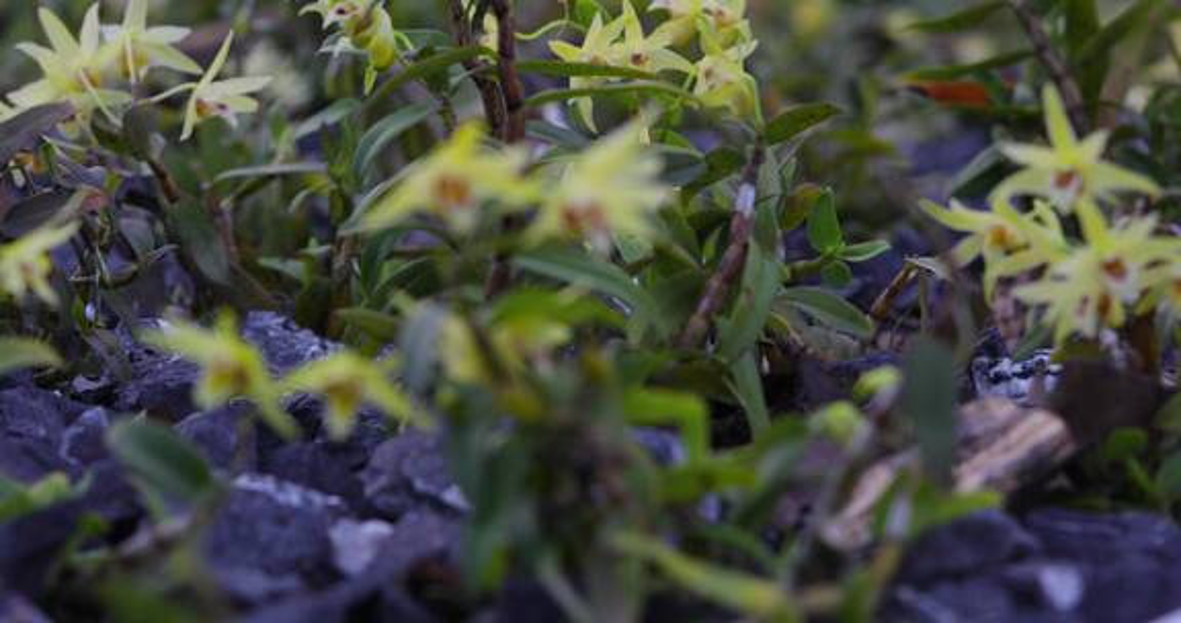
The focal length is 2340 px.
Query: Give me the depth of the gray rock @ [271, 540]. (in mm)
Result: 523
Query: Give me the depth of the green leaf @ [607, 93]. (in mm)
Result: 604
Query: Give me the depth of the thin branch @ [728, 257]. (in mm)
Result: 590
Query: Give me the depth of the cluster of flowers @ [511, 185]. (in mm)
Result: 460
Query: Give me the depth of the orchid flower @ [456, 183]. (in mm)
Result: 465
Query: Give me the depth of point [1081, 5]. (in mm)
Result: 771
